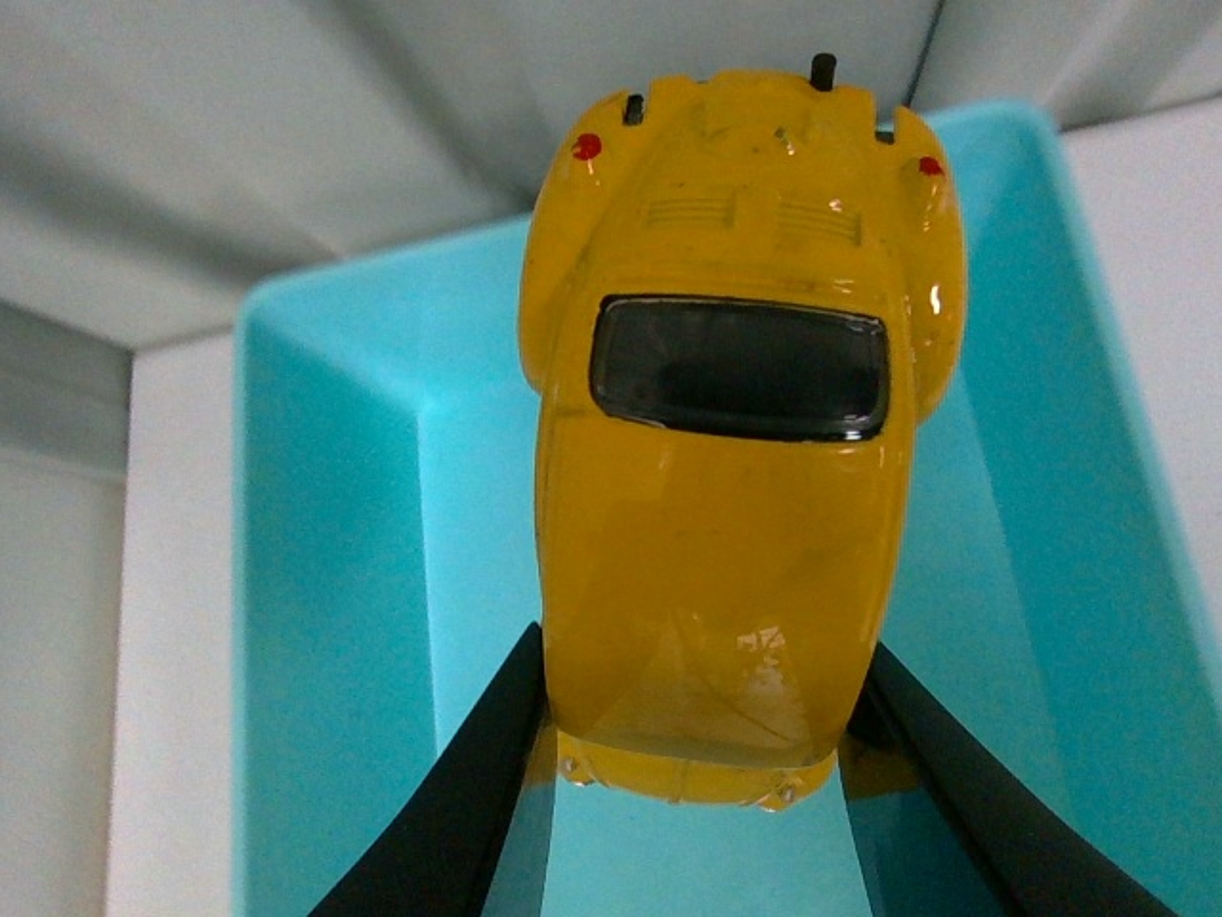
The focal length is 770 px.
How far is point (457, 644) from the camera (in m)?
0.307
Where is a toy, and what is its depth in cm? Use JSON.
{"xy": [734, 421], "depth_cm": 6.8}
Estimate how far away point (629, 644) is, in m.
0.074
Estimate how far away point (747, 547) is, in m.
0.070
